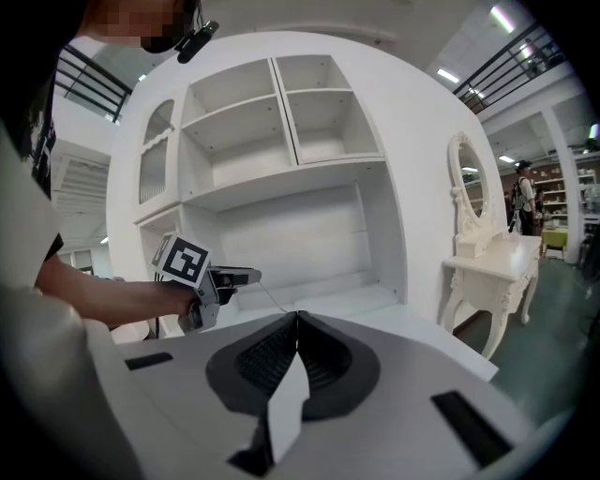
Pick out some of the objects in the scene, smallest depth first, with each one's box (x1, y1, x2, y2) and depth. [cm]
- white shelf cabinet: [287, 89, 381, 164]; 56.1 cm
- white shelf cabinet: [180, 95, 295, 201]; 57.9 cm
- white shelf cabinet: [182, 159, 404, 310]; 64.2 cm

